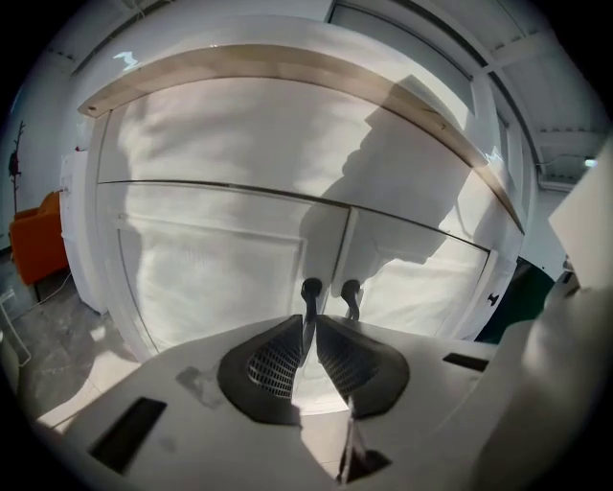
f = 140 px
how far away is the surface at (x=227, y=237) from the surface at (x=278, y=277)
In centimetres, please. 5.2
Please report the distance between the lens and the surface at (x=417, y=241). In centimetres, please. 12.4
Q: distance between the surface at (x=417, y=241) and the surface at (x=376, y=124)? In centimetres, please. 11.2
